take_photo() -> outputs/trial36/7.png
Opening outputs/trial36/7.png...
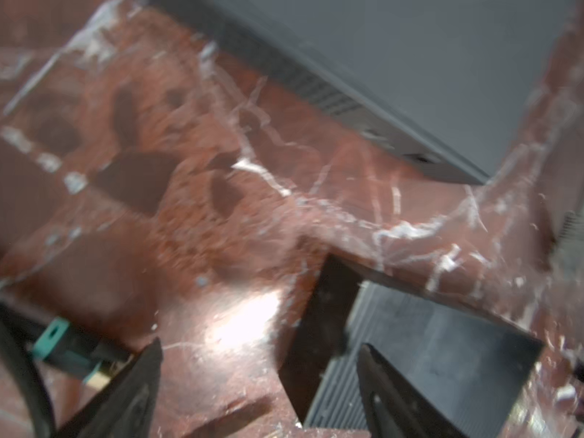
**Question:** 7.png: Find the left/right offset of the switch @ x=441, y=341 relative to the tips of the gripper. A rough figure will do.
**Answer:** I need to move sideways to line up with the switch @ x=441, y=341, and the move is 9 cm to the right.

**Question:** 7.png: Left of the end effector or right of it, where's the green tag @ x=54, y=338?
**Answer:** With the gripper as reference, the green tag @ x=54, y=338 sits to the left.

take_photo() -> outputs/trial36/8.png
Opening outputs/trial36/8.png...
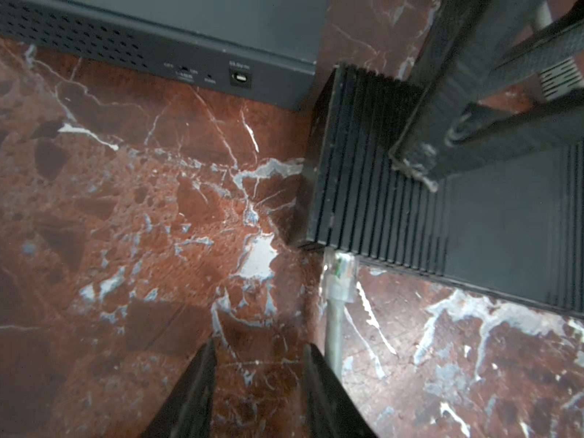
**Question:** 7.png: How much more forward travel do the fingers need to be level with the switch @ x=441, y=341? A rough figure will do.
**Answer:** The forward offset of the switch @ x=441, y=341 from the gripper's fingertips along the tool axis is 2 cm.

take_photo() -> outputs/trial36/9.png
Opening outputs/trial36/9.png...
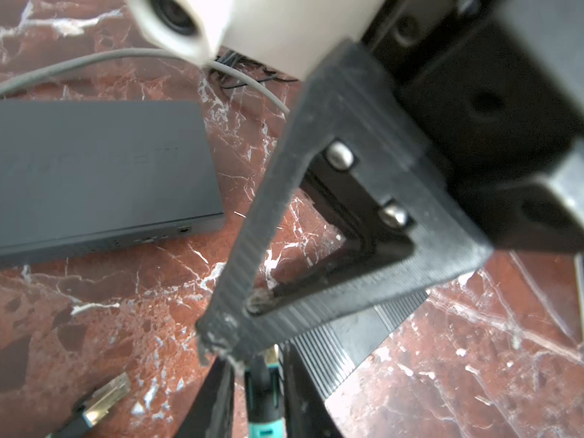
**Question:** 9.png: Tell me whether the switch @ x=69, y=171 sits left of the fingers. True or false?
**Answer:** true

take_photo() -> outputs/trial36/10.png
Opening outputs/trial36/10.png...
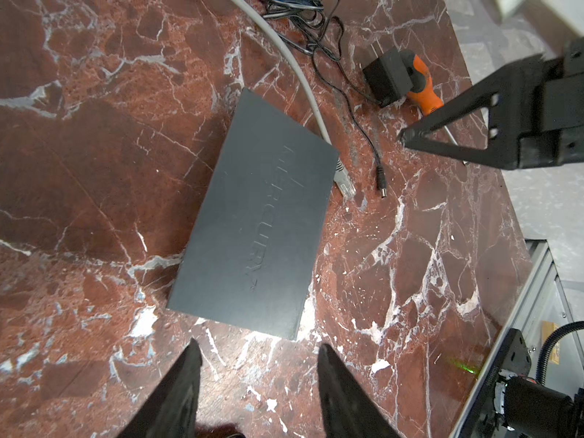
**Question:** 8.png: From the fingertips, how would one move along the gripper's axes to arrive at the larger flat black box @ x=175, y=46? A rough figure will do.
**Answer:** To bring the fingertips to the larger flat black box @ x=175, y=46, the gripper must move 3 cm to the left, 10 cm up and 5 cm forward.

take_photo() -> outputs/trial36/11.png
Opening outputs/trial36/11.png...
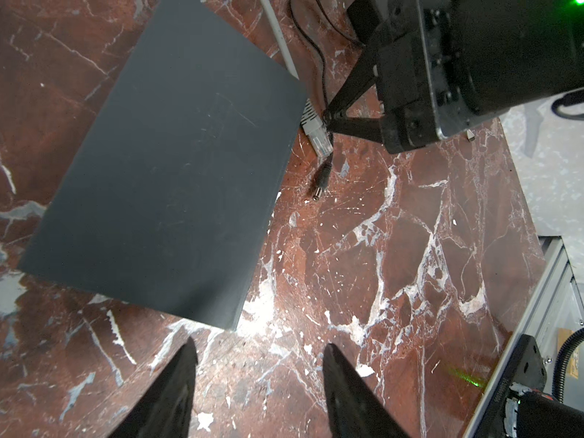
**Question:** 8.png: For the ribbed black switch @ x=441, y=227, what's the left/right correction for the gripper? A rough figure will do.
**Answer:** Measured left/right from the fingertips, the ribbed black switch @ x=441, y=227 sits 7 cm to the right.

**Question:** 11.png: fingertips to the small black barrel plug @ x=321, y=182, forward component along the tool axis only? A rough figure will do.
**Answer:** The forward distance from the fingertips along the approach axis to the small black barrel plug @ x=321, y=182 is 13 cm.

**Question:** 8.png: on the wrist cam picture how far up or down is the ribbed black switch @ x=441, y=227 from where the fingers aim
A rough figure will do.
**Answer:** Seen from the wrist camera, the ribbed black switch @ x=441, y=227 sits off the gripper axis vertically, at 5 cm up.

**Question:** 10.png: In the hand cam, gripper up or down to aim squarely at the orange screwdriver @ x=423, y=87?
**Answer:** For the jaws to point directly at the orange screwdriver @ x=423, y=87, the camera frame direction is up.

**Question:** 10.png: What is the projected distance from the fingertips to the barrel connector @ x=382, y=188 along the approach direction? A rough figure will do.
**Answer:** The remaining forward travel before the fingers are even with the barrel connector @ x=382, y=188 is 20 cm.

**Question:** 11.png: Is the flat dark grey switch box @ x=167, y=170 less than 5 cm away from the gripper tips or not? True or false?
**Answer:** false

